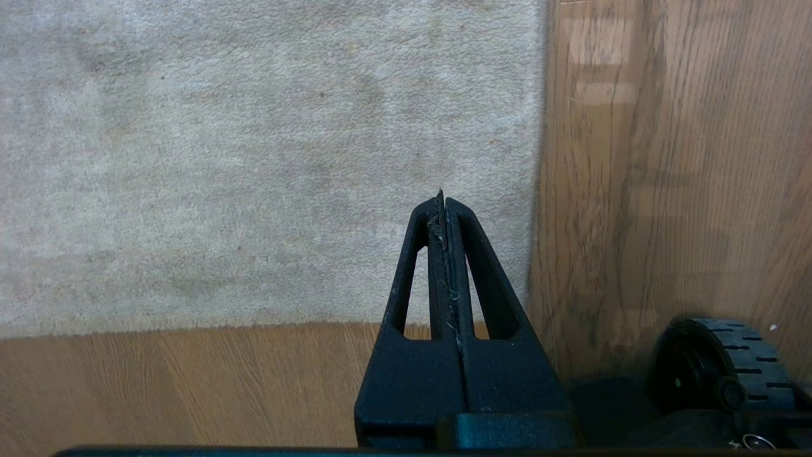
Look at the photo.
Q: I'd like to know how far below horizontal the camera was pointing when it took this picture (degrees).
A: 67°
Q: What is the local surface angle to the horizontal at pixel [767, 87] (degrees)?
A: 0°
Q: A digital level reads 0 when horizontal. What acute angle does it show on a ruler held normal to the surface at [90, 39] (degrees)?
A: 89°
